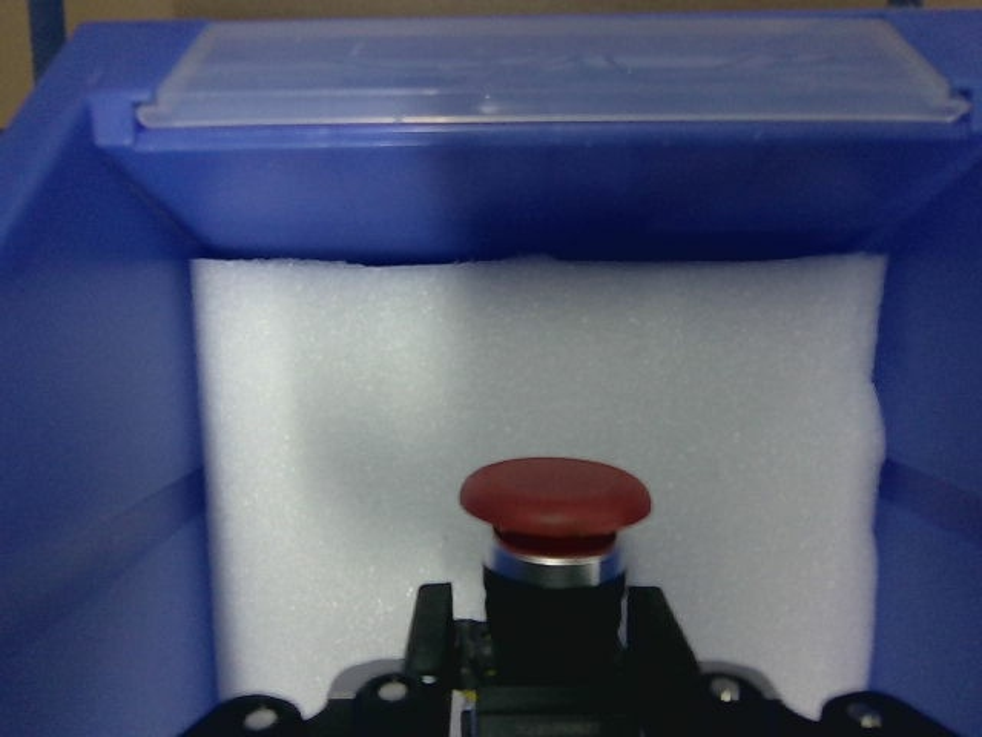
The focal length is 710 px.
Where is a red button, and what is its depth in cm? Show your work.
Location: (571, 502)
Opposite edges: (464, 506), (649, 506)
Apparent size = 649 - 464 = 185 px
Physical size ≈ 3.9 cm
Distance from the camera = focal length × physical size / apparent size = 710 × 3.9 / 185 = 15.0 cm
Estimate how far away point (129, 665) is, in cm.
15.3
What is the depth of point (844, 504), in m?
0.185
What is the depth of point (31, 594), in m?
0.124
